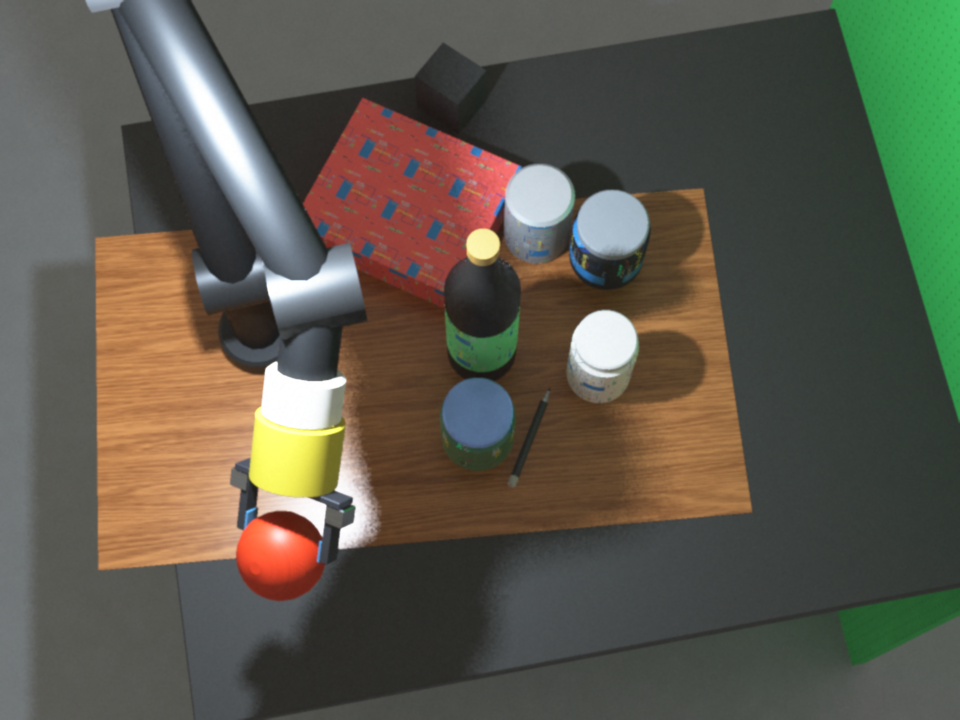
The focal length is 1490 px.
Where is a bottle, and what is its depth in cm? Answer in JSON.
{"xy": [482, 310], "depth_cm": 144.0}
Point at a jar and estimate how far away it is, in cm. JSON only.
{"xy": [602, 356], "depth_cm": 151.8}
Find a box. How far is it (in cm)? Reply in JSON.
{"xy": [406, 198], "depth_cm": 164.4}
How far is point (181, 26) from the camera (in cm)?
110.8
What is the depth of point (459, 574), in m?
1.566
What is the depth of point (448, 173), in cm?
165.4
